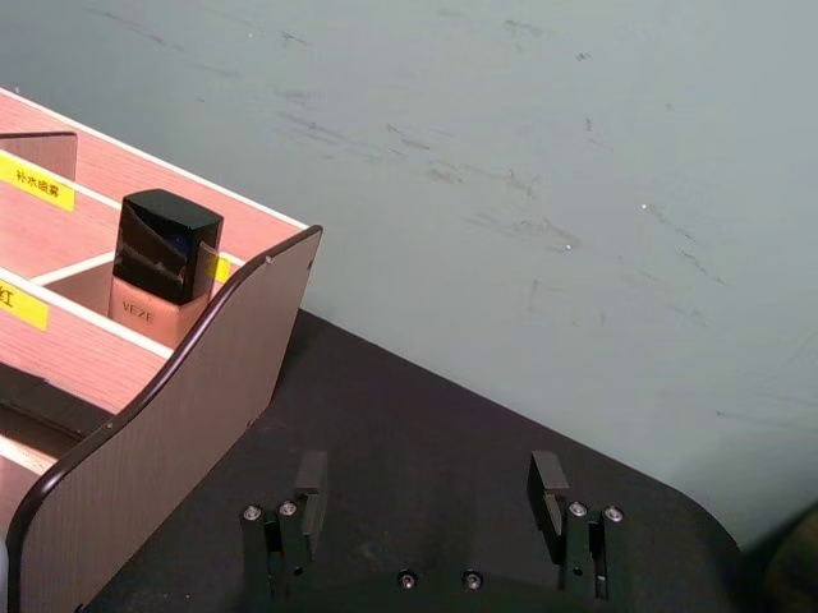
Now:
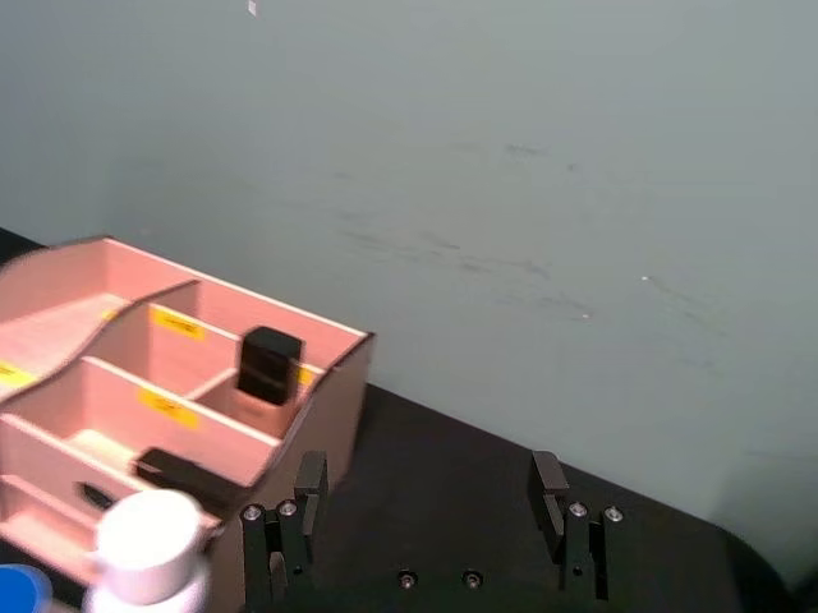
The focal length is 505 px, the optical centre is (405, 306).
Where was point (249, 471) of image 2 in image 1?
[123, 393]
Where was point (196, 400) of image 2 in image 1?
[48, 286]
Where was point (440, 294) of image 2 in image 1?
[399, 205]
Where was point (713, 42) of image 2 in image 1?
out of view
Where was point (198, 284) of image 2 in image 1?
[74, 137]
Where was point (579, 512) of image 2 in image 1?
on the gripper
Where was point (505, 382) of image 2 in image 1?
[464, 319]
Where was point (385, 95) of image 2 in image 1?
out of view
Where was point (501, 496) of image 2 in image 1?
[454, 448]
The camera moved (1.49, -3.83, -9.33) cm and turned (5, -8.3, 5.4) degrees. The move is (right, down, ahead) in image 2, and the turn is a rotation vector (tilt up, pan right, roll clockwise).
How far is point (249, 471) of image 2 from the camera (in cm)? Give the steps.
In image 1: (123, 393)
Lens distortion: small
Without the rotation = (123, 393) rotated by (-5, 8.3, -5.4) degrees = (218, 454)
Disparity in x = 218 - 249 = -31 px
Pixels from centre = 218 - 405 = -187 px
Depth = (focal length * move right - pixels from centre * move ahead) / disparity = (505 * 1.49 - (-187) * (-9.33)) / (-31) = (752.45 - 1744.71) / (-31) = -992.26 / (-31) = 32.0 cm
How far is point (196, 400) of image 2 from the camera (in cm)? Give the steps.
In image 1: (48, 286)
Lens distortion: small
Without the rotation = (48, 286) rotated by (-5, 8.3, -5.4) degrees = (149, 358)
Disparity in x = 149 - 196 = -47 px
Pixels from centre = 149 - 405 = -256 px
Depth = (focal length * move right - pixels from centre * move ahead) / disparity = (505 * 1.49 - (-256) * (-9.33)) / (-47) = (752.45 - 2388.48) / (-47) = -1636.03 / (-47) = 34.8 cm
